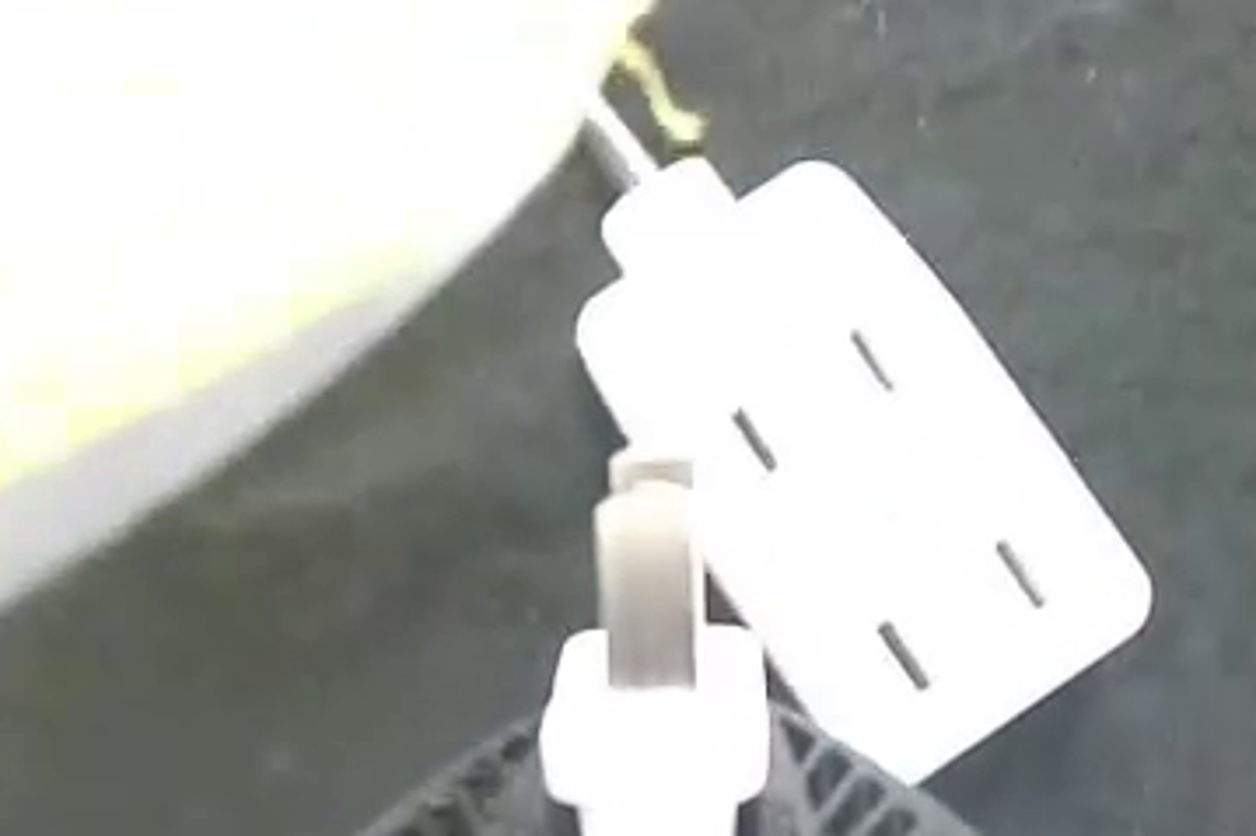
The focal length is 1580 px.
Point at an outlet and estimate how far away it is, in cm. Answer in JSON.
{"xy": [900, 522], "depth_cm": 13.3}
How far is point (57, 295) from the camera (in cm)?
5.2
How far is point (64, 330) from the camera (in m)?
0.052
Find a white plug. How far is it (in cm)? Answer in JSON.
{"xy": [659, 715], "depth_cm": 11.4}
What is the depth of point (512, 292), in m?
0.153
